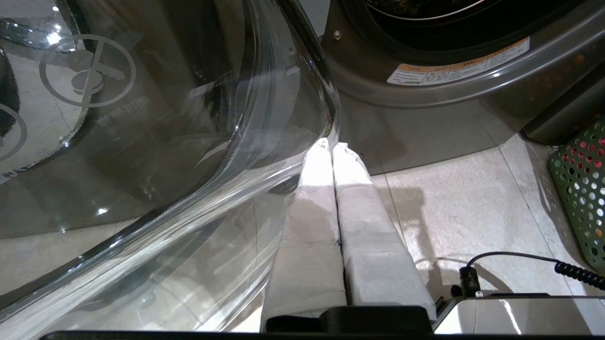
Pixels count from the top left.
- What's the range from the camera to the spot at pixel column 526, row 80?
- 55.7 centimeters.
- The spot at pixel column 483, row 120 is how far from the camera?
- 66.1 centimeters.
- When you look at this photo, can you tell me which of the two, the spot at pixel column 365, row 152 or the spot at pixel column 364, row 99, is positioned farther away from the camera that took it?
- The spot at pixel column 365, row 152.
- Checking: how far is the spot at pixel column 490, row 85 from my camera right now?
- 55.0 centimeters.
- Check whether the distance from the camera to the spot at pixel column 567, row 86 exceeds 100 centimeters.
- No.
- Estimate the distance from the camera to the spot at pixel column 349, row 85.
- 49.2 centimeters.
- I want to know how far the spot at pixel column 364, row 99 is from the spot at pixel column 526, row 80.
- 31.2 centimeters.
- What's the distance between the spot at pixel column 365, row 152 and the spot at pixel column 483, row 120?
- 26.1 centimeters.
